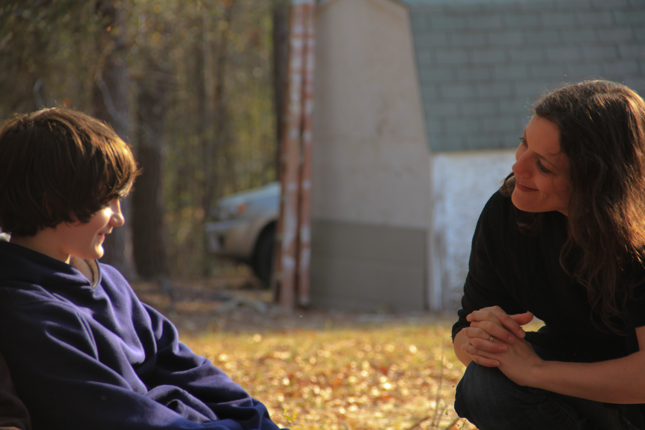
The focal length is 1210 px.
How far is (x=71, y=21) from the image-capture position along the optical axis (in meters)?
9.20

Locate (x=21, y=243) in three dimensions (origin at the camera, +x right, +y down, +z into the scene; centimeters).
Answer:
(-82, 8, 327)

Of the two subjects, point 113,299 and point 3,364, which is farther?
point 113,299

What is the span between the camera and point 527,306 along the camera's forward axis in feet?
13.4

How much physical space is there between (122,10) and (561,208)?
23.3 feet

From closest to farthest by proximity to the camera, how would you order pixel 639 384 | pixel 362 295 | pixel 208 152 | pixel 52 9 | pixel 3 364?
pixel 3 364 < pixel 639 384 < pixel 52 9 < pixel 362 295 < pixel 208 152

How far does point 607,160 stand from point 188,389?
1.42m

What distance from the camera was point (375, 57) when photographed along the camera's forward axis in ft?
46.3

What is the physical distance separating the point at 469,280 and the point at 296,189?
9861 mm

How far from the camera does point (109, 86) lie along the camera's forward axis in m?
11.7

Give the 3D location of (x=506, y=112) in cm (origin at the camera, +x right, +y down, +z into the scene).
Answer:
(195, -109, 1280)

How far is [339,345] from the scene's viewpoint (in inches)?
376

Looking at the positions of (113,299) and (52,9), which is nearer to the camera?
(113,299)

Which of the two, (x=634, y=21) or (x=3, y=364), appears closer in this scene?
(x=3, y=364)

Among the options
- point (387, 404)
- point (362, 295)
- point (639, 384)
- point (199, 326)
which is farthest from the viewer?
point (362, 295)

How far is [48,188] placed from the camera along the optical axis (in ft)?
10.2

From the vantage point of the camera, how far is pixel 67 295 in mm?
3178

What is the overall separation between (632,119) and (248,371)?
15.9ft

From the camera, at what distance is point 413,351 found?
8.95 m

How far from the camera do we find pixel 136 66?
1413 centimetres

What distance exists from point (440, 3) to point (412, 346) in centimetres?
517

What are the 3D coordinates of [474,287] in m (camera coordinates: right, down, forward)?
(0.53, 0.25, 4.19)

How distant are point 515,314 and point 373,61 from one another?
10458 millimetres
